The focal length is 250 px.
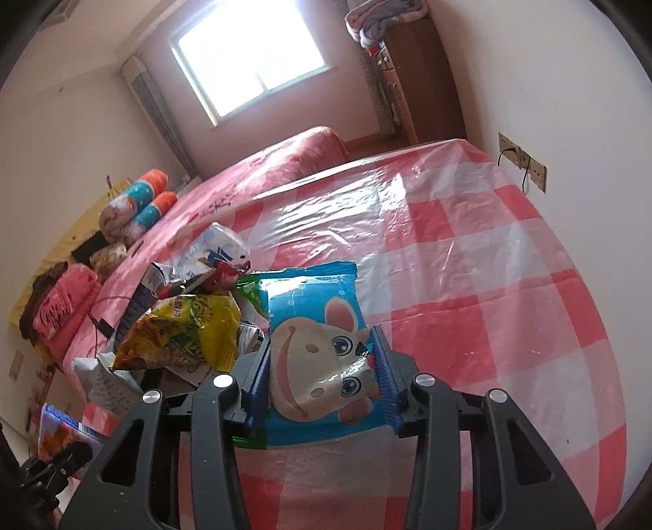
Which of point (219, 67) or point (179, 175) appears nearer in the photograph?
point (219, 67)

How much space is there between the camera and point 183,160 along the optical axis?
2469 millimetres

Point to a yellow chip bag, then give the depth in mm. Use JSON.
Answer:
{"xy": [188, 330], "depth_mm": 128}

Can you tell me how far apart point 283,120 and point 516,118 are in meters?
2.265

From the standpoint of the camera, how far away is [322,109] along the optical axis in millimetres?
2112

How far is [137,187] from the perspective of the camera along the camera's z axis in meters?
1.541

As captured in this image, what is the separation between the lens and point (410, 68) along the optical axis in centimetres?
94.6

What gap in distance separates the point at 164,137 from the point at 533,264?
3383mm

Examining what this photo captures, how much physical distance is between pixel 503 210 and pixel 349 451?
20.8cm

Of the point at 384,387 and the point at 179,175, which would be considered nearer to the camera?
the point at 384,387

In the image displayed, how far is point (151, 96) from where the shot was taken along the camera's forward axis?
1.832 m

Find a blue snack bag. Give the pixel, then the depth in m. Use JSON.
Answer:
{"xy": [318, 351], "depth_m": 0.100}

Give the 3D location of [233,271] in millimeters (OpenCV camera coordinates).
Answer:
(-71, 1, 178)

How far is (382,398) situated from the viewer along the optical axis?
87mm

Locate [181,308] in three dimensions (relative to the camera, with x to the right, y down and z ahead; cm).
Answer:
(-8.5, 2.2, 12.6)

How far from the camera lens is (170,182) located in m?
2.404

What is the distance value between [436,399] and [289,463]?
9.9cm

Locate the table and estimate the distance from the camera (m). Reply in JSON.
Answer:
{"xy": [469, 306], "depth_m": 0.134}

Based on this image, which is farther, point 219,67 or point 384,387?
point 219,67

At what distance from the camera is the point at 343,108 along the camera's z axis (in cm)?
208.3

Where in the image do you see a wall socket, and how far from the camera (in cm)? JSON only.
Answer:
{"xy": [522, 161], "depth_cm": 62.8}
